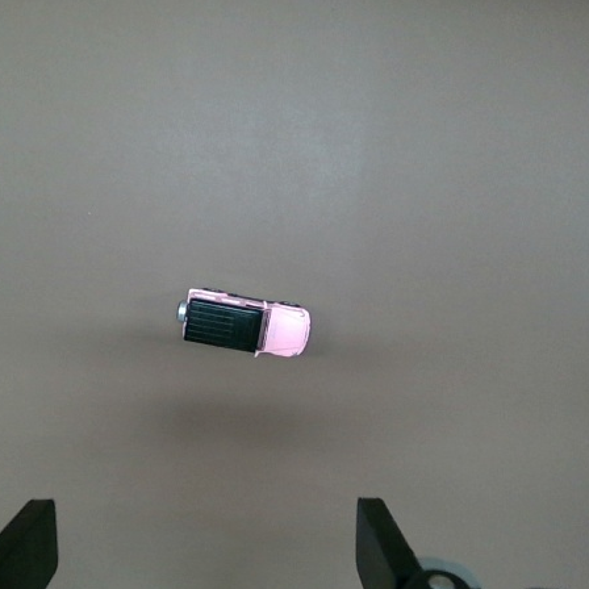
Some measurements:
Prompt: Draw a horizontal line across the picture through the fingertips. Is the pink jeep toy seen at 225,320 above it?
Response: Yes.

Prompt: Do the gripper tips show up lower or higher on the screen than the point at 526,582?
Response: In the camera image, the gripper tips appear higher than the point at 526,582.

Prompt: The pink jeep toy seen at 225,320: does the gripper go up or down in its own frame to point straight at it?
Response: You'd move up.

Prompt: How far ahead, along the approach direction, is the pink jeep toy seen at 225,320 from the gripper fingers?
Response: About 0.306 m, forward only.

